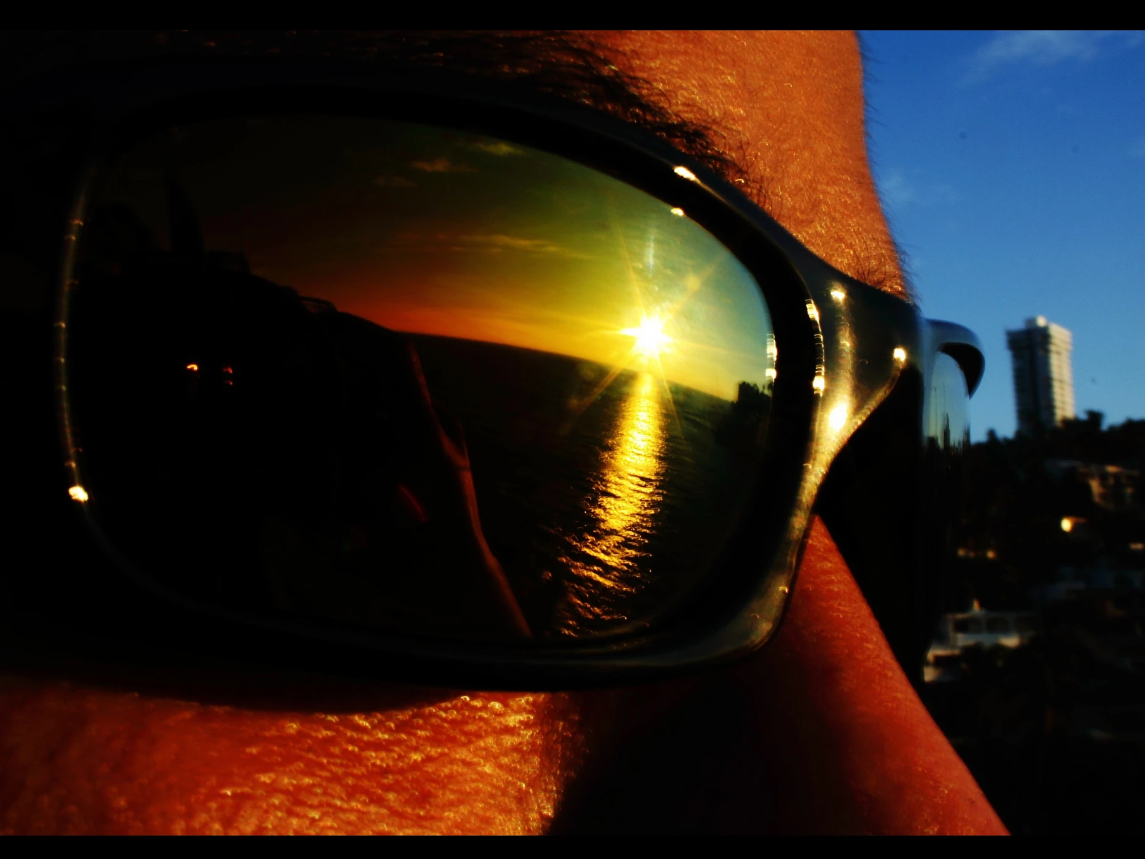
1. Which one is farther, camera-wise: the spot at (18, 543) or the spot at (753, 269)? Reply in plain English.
Between the spot at (18, 543) and the spot at (753, 269), the greater distance from the camera belongs to the spot at (753, 269).
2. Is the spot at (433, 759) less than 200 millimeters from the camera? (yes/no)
Yes
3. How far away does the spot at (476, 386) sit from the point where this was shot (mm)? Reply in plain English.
The distance from the camera to the spot at (476, 386) is 77 millimeters.
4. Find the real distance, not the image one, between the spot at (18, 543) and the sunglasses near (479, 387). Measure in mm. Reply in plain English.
A string stretched from the spot at (18, 543) to the sunglasses near (479, 387) would measure 37 millimeters.
